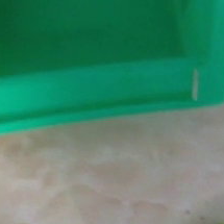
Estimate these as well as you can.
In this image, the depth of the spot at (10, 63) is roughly twenty-two centimetres.
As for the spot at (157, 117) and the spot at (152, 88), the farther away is the spot at (157, 117).
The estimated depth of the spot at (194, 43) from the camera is nineteen centimetres.
